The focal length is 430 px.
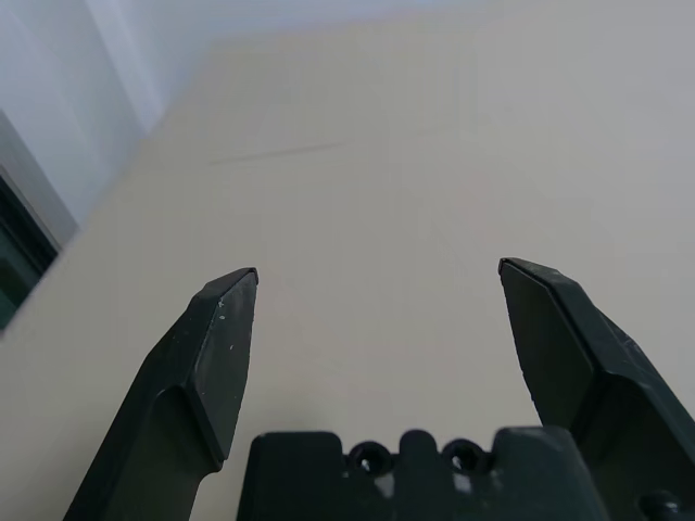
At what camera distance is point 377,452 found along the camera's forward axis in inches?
2.50

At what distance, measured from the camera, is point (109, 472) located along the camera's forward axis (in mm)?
66

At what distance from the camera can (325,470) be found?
6.0 centimetres

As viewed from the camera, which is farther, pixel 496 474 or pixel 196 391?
pixel 196 391

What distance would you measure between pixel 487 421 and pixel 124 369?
0.222m

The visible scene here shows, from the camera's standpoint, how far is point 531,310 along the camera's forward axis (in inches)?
4.15

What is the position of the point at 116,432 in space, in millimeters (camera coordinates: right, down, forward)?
(-39, 29, 71)

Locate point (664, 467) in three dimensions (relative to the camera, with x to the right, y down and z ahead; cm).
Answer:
(5.0, 3.3, 6.8)

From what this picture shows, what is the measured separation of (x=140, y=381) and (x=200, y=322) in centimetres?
1.7

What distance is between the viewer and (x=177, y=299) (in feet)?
1.026

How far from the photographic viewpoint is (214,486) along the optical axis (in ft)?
0.682

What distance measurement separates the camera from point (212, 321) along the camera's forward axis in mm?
94

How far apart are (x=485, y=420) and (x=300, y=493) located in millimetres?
182

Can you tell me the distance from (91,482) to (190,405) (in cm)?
2.0

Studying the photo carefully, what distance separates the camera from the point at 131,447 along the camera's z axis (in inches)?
2.71

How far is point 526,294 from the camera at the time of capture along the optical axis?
109 mm

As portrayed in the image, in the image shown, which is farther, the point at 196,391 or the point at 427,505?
the point at 196,391

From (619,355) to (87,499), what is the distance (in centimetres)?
9.3

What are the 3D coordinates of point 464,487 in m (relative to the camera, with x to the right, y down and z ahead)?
(0.015, 0.030, 0.057)
